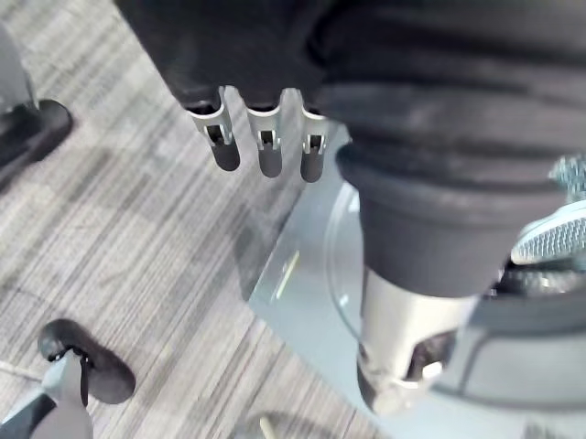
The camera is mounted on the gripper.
**Estimate the distance from the camera to point <222, 18>.**
4.7 centimetres

**I'd like the distance from the camera to point <168, 194>.**
54.2 centimetres

**Which of these two is further from the camera: point <476, 286>, point <72, 141>?**
Point <72, 141>

**How far does point <58, 316> lie from the point of view of this shot?**
47.3 centimetres

**How far off is point <233, 256> from whoever took this picture?**
59.5 centimetres

**Checking: how far is point <470, 99> from my camera right now?**
3.7 centimetres

**Calculate the distance from point <476, 286> to point <168, 194>.**
57.4 centimetres

